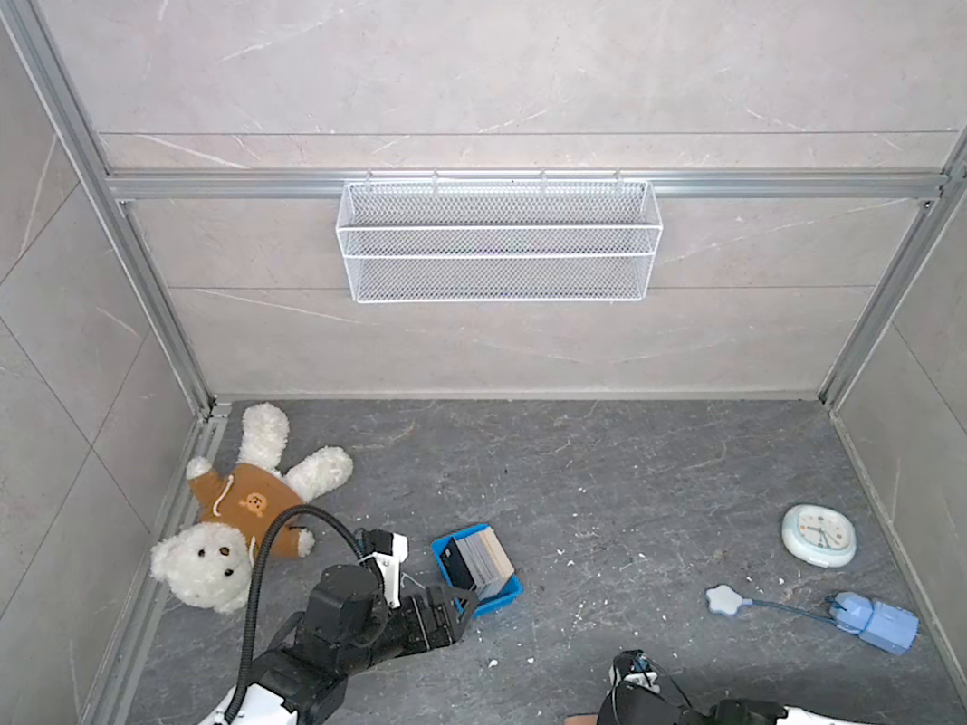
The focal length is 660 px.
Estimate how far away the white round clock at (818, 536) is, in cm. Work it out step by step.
True span ≈ 12.0 cm
Edge pixels: (780, 536), (856, 536)
Span in pixels = 856 - 780 = 76 px
Depth = focal length × true span / span in pixels = 660 × 12.0 / 76 = 104.2 cm
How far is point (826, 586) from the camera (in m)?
0.99
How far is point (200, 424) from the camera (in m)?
1.26
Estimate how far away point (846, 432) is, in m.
1.25
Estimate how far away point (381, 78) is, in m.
0.84
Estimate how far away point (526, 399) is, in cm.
124.2
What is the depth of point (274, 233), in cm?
100.8
